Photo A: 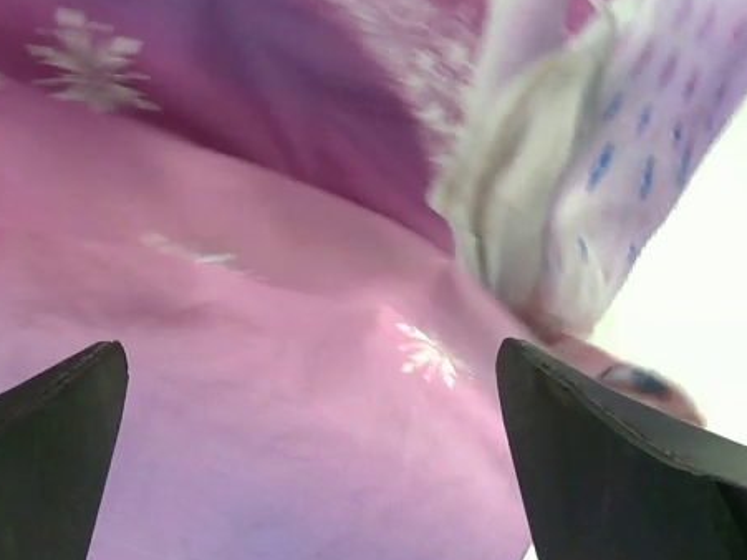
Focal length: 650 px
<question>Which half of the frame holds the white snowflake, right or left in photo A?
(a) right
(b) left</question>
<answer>(b)</answer>
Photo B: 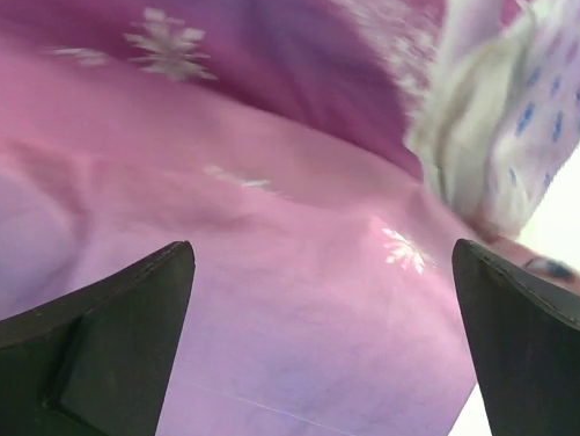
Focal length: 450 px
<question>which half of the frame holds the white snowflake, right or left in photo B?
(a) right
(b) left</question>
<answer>(b)</answer>
